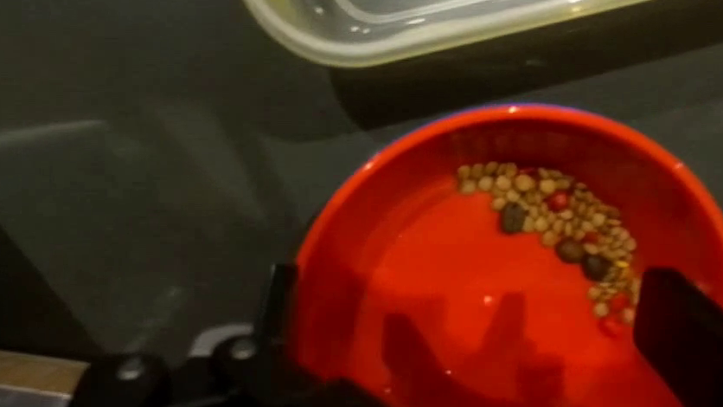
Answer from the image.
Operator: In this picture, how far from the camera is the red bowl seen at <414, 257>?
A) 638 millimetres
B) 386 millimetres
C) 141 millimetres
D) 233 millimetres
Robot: D
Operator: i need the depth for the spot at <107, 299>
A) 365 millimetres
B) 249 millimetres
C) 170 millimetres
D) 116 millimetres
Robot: B
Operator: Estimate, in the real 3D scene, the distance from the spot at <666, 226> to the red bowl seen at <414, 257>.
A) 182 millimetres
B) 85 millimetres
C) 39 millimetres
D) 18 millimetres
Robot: B
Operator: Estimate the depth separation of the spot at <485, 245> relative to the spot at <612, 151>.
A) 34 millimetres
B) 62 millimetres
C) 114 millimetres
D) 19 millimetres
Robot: A
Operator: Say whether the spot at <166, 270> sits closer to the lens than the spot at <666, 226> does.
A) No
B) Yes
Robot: A
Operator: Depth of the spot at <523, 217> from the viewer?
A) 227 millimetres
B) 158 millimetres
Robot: A
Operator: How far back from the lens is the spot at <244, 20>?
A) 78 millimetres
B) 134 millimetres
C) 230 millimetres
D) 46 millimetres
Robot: C
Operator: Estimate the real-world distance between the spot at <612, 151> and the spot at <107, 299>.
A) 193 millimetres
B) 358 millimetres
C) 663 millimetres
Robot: A
